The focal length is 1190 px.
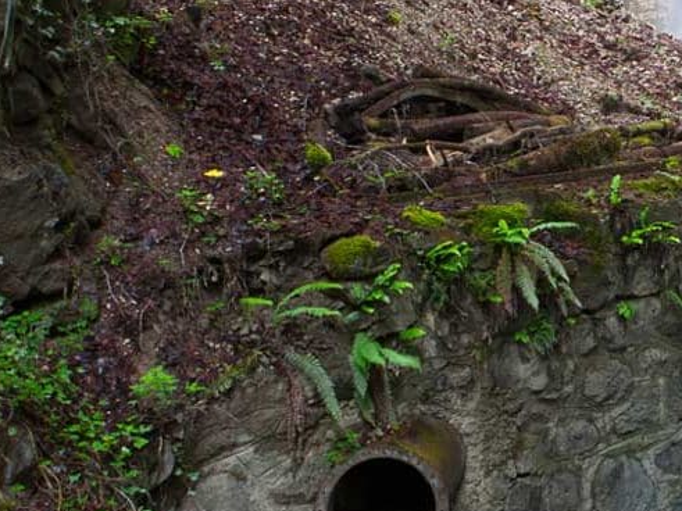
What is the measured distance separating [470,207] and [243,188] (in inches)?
40.3

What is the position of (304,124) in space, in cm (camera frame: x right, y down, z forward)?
(-16, -71, 659)

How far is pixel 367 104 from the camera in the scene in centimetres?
698

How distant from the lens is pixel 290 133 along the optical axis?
6398 mm

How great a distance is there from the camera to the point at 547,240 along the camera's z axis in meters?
5.61

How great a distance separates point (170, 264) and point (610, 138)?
2.75 metres

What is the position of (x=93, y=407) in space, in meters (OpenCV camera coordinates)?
(-0.89, 0.57, 4.83)

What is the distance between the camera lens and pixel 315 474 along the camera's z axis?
517 centimetres

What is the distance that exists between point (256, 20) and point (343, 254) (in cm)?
320

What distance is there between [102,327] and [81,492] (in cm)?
72

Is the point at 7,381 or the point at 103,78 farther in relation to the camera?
the point at 103,78

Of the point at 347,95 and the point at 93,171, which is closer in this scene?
the point at 93,171

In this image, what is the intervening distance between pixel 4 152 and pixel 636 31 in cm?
910

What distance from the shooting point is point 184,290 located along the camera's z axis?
17.0 ft

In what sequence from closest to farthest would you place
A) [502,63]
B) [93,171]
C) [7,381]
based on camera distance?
1. [7,381]
2. [93,171]
3. [502,63]

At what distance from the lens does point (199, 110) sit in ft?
20.9

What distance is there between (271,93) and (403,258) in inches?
81.1

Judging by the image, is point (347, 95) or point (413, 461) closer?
point (413, 461)

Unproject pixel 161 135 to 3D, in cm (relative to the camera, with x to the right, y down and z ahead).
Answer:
(-79, -57, 590)

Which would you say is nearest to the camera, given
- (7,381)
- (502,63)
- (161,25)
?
(7,381)

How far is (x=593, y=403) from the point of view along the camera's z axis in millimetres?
5810

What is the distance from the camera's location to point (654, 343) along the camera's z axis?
6.01 m

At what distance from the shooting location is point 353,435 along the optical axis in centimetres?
518
